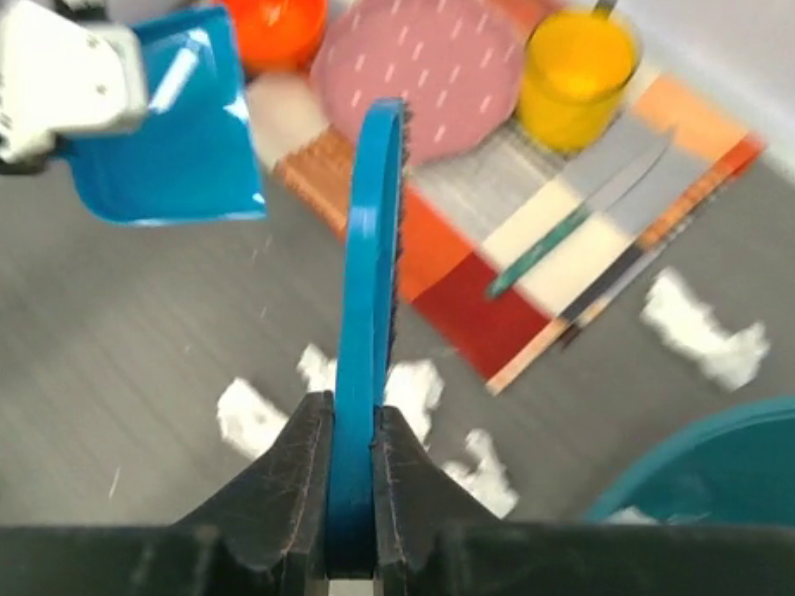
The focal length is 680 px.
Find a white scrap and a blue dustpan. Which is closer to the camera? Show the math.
White scrap: at (730, 358), depth ≈ 52.2 cm
Blue dustpan: at (187, 168), depth ≈ 41.4 cm
Depths: 41.4 < 52.2
Closer to the camera: blue dustpan
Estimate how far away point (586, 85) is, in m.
0.562
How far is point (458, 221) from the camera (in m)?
0.595
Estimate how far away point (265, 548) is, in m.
0.069
